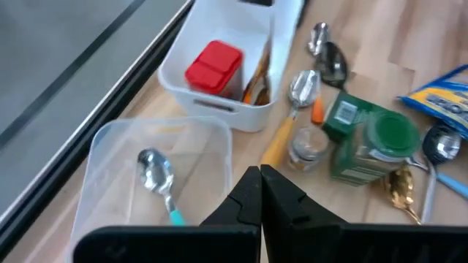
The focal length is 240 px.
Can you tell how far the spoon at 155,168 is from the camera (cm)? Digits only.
27.8
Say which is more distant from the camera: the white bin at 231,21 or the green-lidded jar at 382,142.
white bin
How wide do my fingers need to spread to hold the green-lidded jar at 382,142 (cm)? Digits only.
4.8
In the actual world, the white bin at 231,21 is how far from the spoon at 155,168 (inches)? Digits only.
10.5
